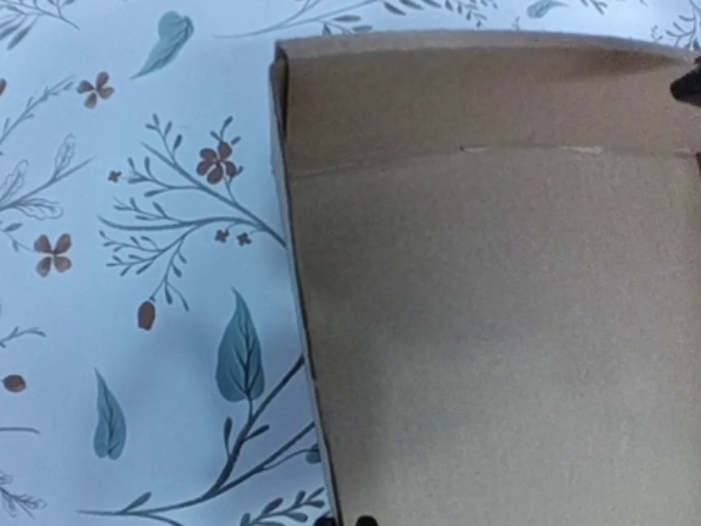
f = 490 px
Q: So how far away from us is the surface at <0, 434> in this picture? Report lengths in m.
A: 0.120 m
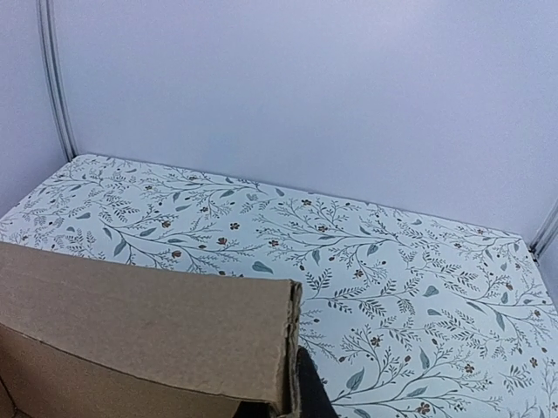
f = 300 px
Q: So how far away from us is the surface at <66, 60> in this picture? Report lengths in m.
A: 0.518 m
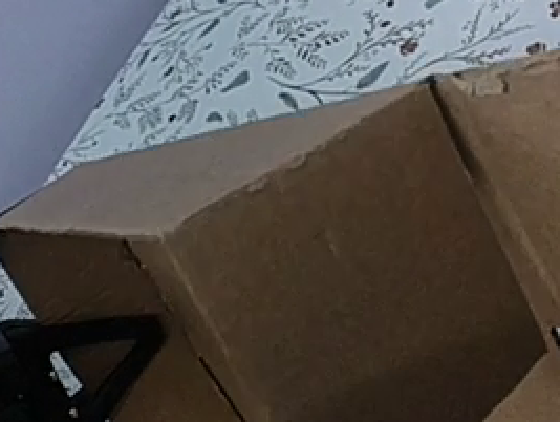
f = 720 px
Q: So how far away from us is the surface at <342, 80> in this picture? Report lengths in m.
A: 0.532 m
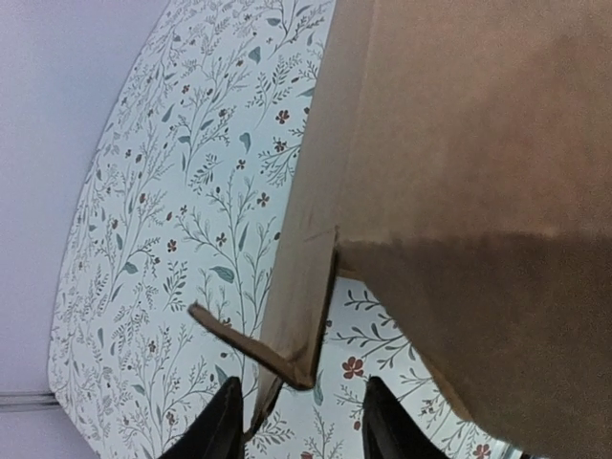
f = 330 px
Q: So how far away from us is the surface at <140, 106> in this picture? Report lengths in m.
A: 0.489 m
